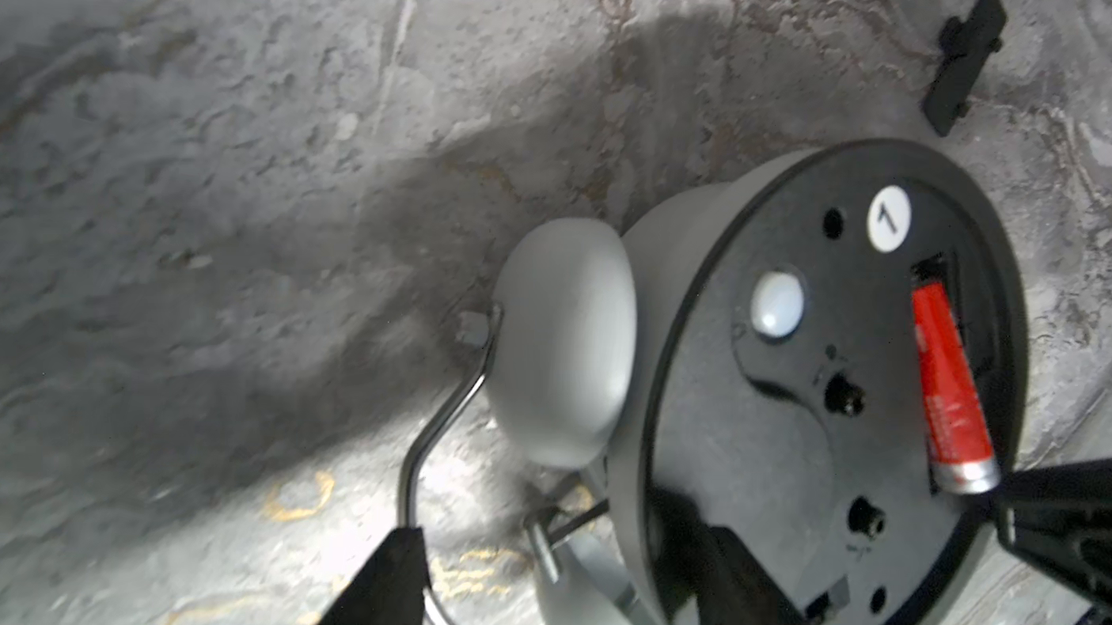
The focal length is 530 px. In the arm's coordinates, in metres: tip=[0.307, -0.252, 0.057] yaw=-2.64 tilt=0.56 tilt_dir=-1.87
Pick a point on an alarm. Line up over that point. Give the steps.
Alarm: at (827, 404)
Spot straight below the gripper: (490, 457)
Gap right in the image ≈ 0.057 m
Gap up in the image ≈ 0.022 m
Image right, in the arm's axes = (cos(yaw), sin(yaw)) = (cos(-2.64), sin(-2.64)) = (-0.877, -0.481)
Image up, in the arm's axes = (-sin(yaw), cos(yaw)) = (0.481, -0.877)
Move = gap right · image right + gap up · image up = 0.057 · (-0.877, -0.481) + 0.022 · (0.481, -0.877) = (-0.039, -0.047) m
New position = tip + move = (0.307, -0.252) + (-0.039, -0.047) = (0.268, -0.299) m
Distance to move = √((-0.039)² + (-0.047)²) = 0.061 m
Lined up before moving (within 0.02 m)? 0.061 ≥ 0.02, so no
